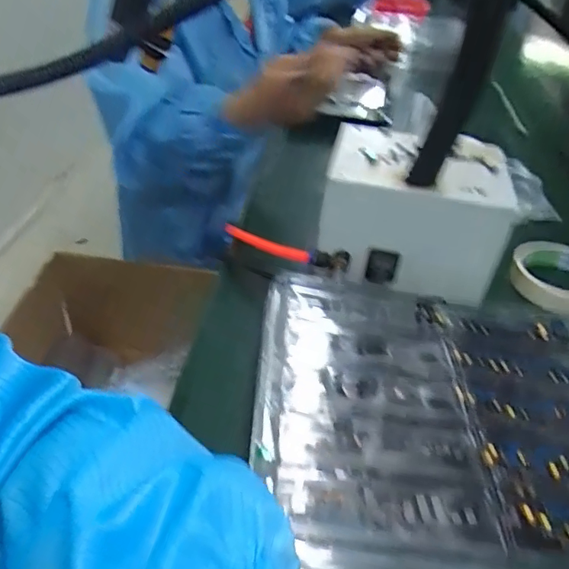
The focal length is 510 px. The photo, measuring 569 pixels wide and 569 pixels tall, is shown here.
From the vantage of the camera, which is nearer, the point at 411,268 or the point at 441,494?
the point at 441,494

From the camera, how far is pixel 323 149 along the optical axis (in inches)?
29.54

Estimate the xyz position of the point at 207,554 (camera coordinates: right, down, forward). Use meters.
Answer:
(-0.031, 0.109, 0.201)

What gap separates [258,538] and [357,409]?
0.130m

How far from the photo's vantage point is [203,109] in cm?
67.7

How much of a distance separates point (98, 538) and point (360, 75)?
91.2 centimetres

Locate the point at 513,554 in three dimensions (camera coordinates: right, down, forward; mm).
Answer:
(119, 140, 259)

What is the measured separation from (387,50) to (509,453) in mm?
865

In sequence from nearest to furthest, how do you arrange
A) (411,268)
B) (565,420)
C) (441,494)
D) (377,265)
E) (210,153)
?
1. (441,494)
2. (565,420)
3. (377,265)
4. (411,268)
5. (210,153)

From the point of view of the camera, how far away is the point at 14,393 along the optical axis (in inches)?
11.15

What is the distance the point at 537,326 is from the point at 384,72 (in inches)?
31.31

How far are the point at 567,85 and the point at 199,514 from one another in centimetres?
177.1

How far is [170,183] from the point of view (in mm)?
706

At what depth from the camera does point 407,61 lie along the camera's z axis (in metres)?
1.069

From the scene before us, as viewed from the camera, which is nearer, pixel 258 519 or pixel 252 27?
pixel 258 519

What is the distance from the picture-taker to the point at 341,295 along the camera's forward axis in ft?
1.355

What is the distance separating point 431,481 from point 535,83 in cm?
152.8

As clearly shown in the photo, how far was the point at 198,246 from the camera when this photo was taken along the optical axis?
2.826 ft

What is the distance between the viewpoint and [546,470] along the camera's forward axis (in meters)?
0.312

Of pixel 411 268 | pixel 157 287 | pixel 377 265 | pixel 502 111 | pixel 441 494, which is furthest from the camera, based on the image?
pixel 502 111

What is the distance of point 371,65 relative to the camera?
3.307 feet

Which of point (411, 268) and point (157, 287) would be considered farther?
point (157, 287)

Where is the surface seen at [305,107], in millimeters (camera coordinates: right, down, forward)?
(24, -201, 597)
